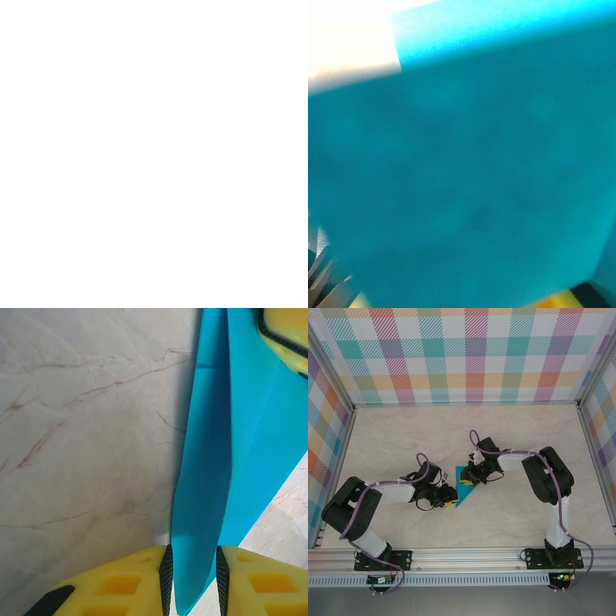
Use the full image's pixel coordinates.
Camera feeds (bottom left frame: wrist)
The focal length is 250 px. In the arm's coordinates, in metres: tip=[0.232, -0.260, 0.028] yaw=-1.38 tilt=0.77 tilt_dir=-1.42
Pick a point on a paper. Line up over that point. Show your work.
Paper: pixel (202, 488)
Going straight down, the gripper lands at: (179, 545)
Offset right in the picture ~ 0.011 m
Offset up in the picture ~ 0.023 m
Picture right, in the arm's axes = (cos(yaw), sin(yaw)) = (cos(-1.38), sin(-1.38)) = (0.190, -0.982)
Picture up, in the arm's axes = (-sin(yaw), cos(yaw)) = (0.982, 0.190)
Move = offset right * picture right + offset up * picture up = 0.011 * (0.190, -0.982) + 0.023 * (0.982, 0.190) = (0.025, -0.006) m
Goal = tip + move = (0.232, -0.260) + (0.025, -0.006) = (0.257, -0.266) m
Length of the move = sqrt(0.025**2 + (-0.006)**2) = 0.026 m
Lined up to begin with (within 0.02 m)? 0.026 >= 0.02, so no
